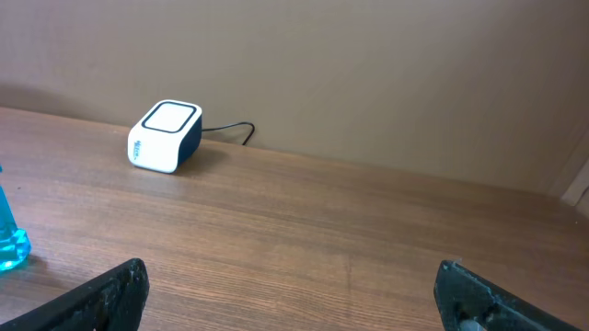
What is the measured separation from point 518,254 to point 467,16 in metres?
0.399

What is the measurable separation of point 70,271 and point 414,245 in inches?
16.18

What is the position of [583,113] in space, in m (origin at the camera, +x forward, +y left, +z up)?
(0.567, -0.559, 0.097)

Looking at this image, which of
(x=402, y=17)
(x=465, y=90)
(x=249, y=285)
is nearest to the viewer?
(x=249, y=285)

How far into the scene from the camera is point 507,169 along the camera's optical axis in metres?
0.627

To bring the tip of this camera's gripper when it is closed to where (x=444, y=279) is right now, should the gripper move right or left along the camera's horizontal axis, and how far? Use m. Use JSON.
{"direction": "right", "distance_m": 0.046}

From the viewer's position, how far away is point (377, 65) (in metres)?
0.559

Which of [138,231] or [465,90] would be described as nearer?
[138,231]

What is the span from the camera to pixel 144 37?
569mm

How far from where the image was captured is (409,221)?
46.8 cm

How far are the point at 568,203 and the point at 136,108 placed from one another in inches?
36.61

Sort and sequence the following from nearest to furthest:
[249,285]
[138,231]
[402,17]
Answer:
[249,285] < [138,231] < [402,17]

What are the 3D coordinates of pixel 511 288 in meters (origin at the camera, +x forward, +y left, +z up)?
(0.366, -0.272, -0.154)

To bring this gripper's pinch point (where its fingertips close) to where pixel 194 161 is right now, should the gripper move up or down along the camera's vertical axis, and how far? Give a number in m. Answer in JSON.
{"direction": "up", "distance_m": 0.040}

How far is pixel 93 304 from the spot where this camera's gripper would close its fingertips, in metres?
0.053

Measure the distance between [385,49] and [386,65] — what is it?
3.0 cm

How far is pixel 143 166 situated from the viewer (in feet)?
1.609

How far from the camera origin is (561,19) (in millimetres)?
506

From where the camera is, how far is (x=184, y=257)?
1.088 feet

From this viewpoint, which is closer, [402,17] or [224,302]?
[224,302]

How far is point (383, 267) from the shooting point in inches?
14.44

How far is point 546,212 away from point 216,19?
2.371 ft

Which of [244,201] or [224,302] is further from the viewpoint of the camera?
[244,201]

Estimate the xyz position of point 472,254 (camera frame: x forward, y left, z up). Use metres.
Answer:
(0.417, -0.255, -0.127)

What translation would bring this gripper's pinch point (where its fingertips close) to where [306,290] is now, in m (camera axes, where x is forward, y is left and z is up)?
(0.222, -0.016, -0.099)

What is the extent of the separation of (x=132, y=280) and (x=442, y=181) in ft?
2.120

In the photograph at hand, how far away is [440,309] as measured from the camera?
0.092 meters
